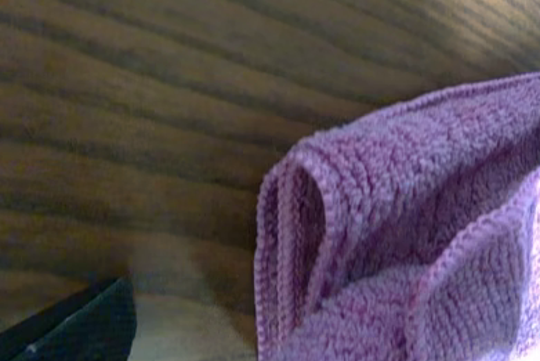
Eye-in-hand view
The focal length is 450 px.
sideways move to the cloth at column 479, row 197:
1.5in to the right
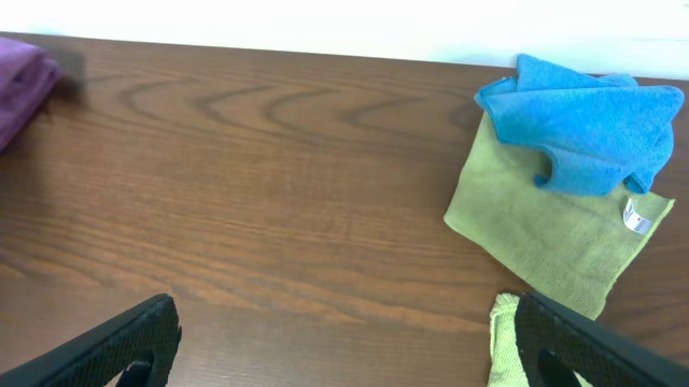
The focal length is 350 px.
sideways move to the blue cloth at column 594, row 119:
11.1in to the right
